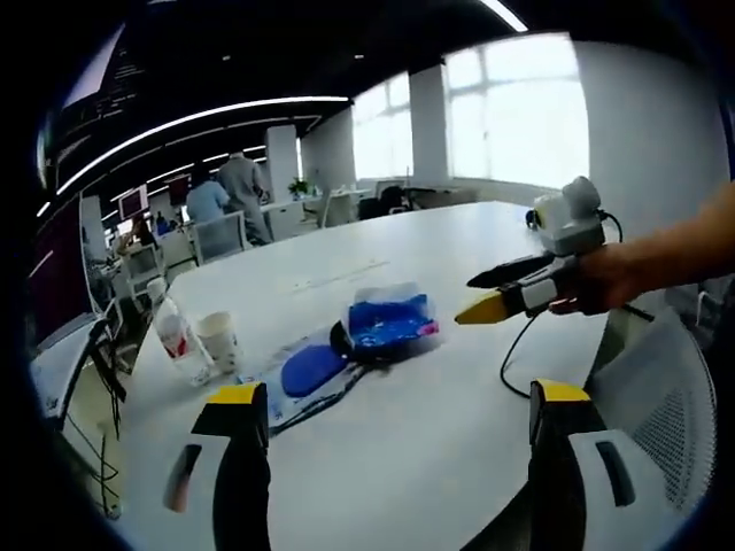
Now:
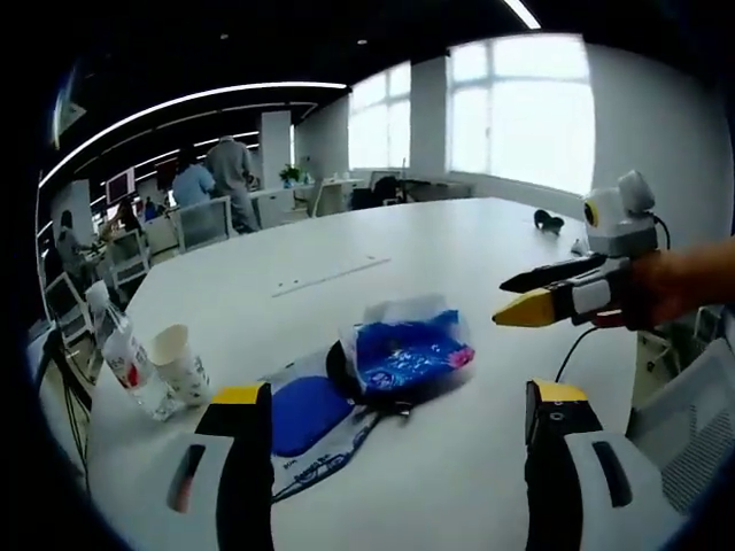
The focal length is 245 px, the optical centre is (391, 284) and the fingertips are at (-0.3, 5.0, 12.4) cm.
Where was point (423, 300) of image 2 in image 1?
[400, 286]
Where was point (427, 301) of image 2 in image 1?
[404, 287]
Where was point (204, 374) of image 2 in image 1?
[239, 348]
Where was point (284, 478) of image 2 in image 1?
[293, 409]
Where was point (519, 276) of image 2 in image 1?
[482, 274]
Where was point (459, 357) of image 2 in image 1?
[428, 328]
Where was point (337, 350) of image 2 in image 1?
[338, 326]
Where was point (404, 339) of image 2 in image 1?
[386, 314]
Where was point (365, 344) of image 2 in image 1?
[355, 317]
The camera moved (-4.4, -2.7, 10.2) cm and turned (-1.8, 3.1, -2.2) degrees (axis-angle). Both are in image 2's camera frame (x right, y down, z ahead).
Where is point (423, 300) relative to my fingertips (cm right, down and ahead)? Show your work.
Match in image 1: (400, 286)
Lens distortion: small
With the camera's turn undone = (400, 286) rotated by (1.8, -3.1, 2.2) degrees = (387, 278)
Disparity in x = 387 - 423 = -36 px
Pixels from centre = 387 - 391 = -4 px
Depth = (focal length * move right - pixels from centre * move ahead) / disparity = (245 * (-4.4) - (-4) * 10.2) / (-36) = (-1078 - (-40.8)) / (-36) = -1037.2 / (-36) = 28.8 cm
Right of the camera = (x - centre x) * depth / focal length = (423 - 391) * 28.8 / 245 = 3.8 cm
Down from the camera = (y - centre y) * depth / focal length = (300 - 284) * 28.8 / 245 = 1.9 cm
Offset = (right, down, depth) - fingertips = (3.8, 1.9, 28.8) - (-0.3, 5.0, 12.4) = (4.1, -3.1, 16.4) cm
Between the fingers? no
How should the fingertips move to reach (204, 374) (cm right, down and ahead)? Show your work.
Match in image 1: (239, 348)
Lens distortion: too large to triangulate
Depth: about 21.5 cm
Right of the camera: about -22.5 cm
Down from the camera: about 10.9 cm
Offset = (right, down, depth) - fingertips = (-22.5, 10.9, 21.5) - (-0.3, 5.0, 12.4) = (-22.2, 5.9, 9.1) cm
Between the fingers? no
